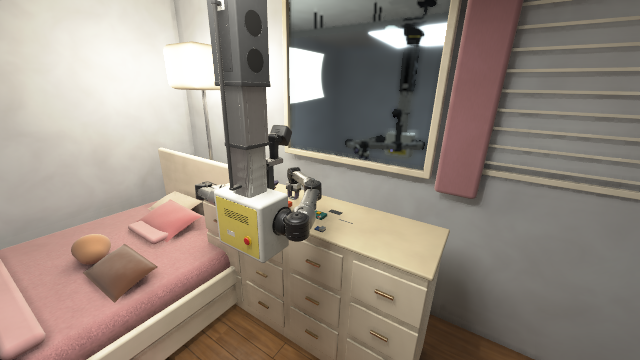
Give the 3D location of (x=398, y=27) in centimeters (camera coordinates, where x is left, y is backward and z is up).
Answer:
(-51.5, -169.6, 100.0)

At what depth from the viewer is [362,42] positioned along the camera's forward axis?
6.059ft

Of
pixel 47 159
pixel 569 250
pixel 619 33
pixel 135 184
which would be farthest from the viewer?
pixel 135 184

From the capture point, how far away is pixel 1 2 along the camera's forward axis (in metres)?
1.934

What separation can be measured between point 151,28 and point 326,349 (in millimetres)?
3468

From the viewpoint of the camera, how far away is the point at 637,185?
1.331 meters

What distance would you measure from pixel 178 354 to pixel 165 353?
0.134 metres

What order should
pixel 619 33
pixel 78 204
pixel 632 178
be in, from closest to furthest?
pixel 619 33, pixel 632 178, pixel 78 204

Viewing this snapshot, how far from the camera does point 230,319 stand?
2.075 metres

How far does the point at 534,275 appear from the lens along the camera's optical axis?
5.534 feet

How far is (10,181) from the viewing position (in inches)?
84.48

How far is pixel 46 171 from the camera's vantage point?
2313 millimetres

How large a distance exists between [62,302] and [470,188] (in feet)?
8.488

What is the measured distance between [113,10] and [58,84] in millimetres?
873

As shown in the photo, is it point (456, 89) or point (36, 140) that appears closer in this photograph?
point (456, 89)

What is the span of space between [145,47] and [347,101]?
2.341 metres

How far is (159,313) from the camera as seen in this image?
1608mm

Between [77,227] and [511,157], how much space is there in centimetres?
349.7

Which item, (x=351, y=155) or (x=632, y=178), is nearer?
(x=632, y=178)

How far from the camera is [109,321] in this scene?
143.9 cm

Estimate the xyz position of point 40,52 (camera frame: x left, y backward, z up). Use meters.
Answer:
(2.316, -2.144, 1.057)

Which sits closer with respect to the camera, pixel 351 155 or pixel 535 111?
pixel 535 111

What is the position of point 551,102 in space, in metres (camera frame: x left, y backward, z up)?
(-1.275, -1.425, 0.427)
